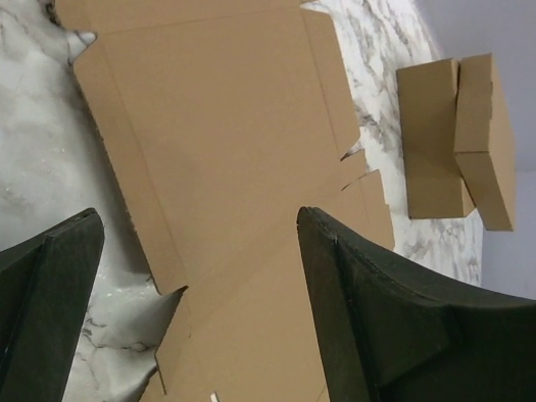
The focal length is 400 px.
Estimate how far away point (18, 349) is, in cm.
8.5
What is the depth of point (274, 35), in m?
0.288
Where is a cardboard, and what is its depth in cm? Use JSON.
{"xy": [484, 148], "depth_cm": 39.5}
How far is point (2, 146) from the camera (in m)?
0.150
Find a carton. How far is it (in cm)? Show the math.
Position in the image: (436, 189)
Edge pixels: (424, 65), (442, 218)
Size in pixels = √((442 - 424)² + (218 - 65)²) = 154 px
True size ≈ 17.9 cm
Depth = focal length × true size / size in pixels = 400 × 17.9 / 154 = 46.5 cm
